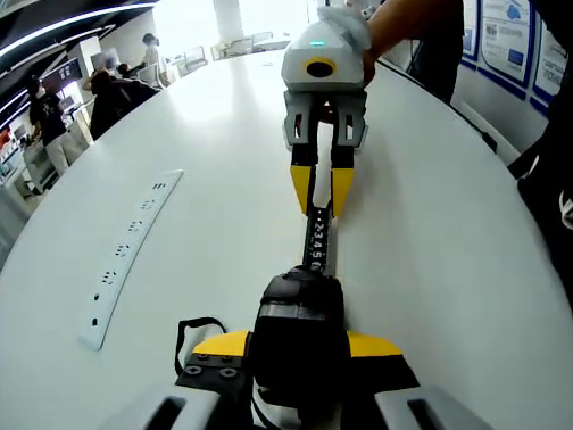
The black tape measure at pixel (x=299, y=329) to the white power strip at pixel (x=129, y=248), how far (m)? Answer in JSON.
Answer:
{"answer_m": 0.269}
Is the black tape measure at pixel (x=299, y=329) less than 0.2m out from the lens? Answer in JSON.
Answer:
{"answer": true}
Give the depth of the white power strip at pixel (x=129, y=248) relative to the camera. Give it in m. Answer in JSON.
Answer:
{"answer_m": 0.263}
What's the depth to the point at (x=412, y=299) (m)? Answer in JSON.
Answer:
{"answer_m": 0.179}
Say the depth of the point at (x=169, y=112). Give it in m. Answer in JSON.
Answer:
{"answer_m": 0.662}
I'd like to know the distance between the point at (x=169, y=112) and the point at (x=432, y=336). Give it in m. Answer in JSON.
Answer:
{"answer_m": 0.838}
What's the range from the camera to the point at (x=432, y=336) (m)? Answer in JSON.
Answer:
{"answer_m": 0.152}
